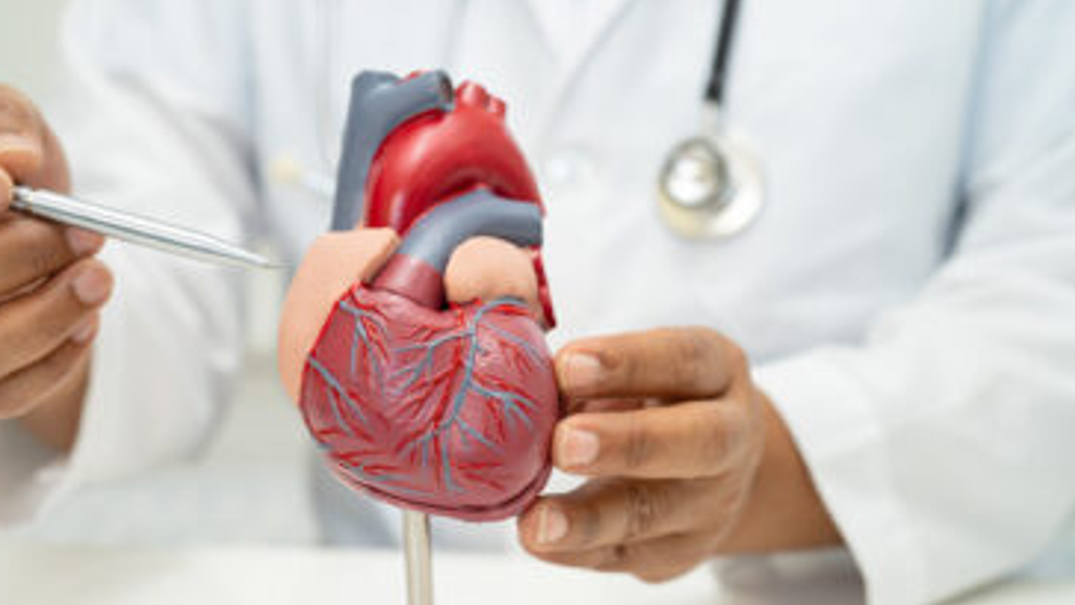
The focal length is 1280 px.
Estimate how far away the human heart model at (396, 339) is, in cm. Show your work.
Endpoints: (479, 84), (405, 510)
Real size: about 14.7 cm
Apparent size = sqrt((479 - 405)^2 + (510 - 84)^2) = 432 px
Distance = focal length * real size / apparent size = 1280 * 14.7 / 432 = 43.6 cm
